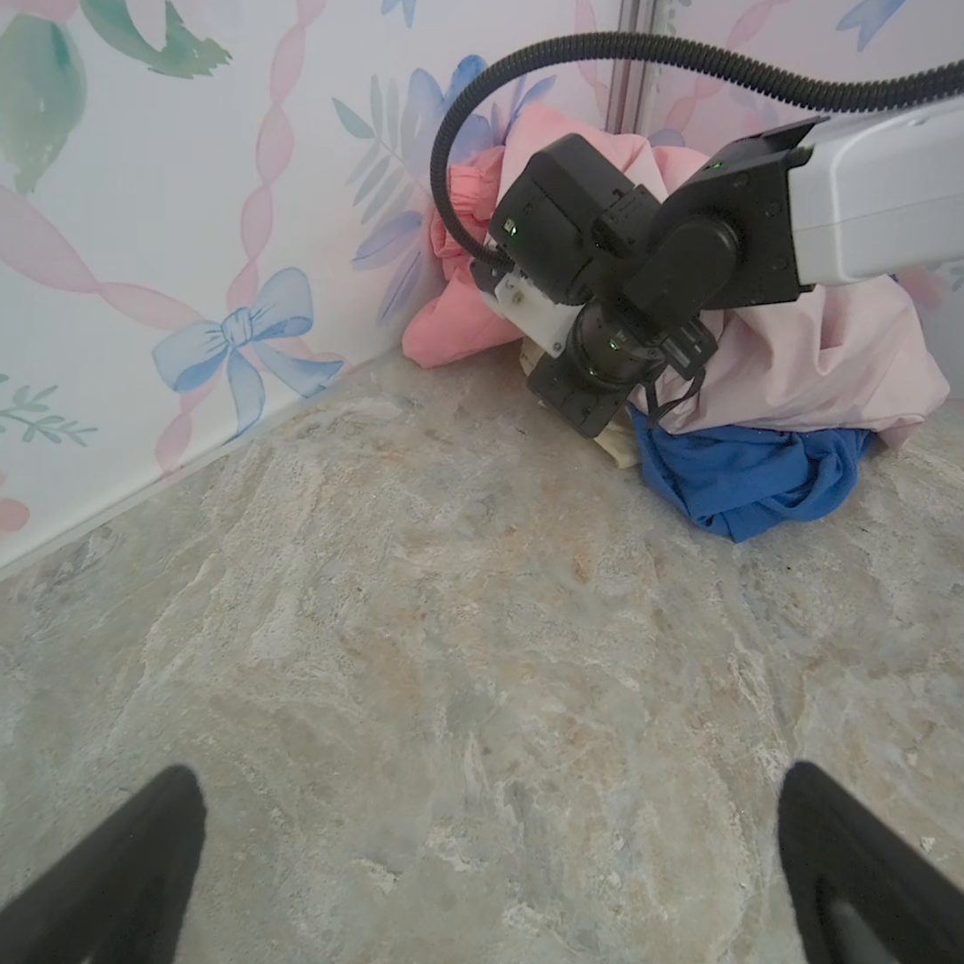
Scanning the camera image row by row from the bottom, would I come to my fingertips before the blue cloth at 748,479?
Yes.

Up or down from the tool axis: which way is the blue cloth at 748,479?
Down.

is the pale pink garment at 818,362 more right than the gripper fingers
Yes.

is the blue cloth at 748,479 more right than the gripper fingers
Yes.

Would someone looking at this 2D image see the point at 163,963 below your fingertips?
Yes.

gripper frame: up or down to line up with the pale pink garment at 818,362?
Down.

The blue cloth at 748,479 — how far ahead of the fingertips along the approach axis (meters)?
Around 0.315 m.

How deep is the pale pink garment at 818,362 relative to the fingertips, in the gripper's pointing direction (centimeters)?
Around 32.3 cm.

